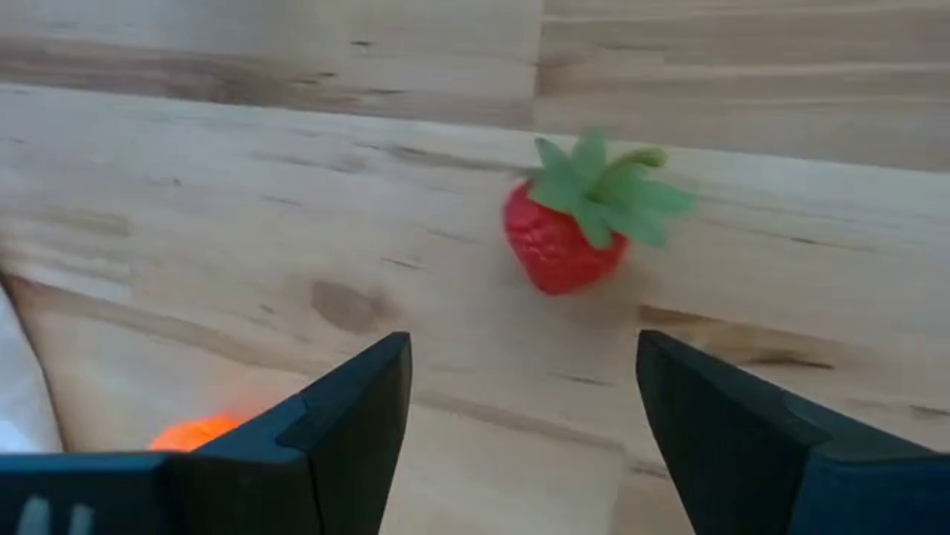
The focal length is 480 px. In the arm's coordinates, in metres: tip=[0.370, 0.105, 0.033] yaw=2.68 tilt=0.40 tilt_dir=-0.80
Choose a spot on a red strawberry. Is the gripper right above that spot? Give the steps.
Red strawberry: at (572, 237)
Spot straight below the gripper: (559, 307)
Error right in the image ≈ 0.005 m
Error up in the image ≈ 0.022 m
Image right, in the arm's axes = (cos(yaw), sin(yaw)) = (cos(2.68), sin(2.68)) = (-0.895, 0.445)
Image up, in the arm's axes = (-sin(yaw), cos(yaw)) = (-0.445, -0.895)
Move = error right · image right + error up · image up = 0.005 · (-0.895, 0.445) + 0.022 · (-0.445, -0.895) = (-0.014, -0.017) m
Goal = tip + move = (0.370, 0.105) + (-0.014, -0.017) = (0.356, 0.088) m
Length of the move = √((-0.014)² + (-0.017)²) = 0.022 m
Lined up (within 0.02 m)? 0.022 ≥ 0.02, so no
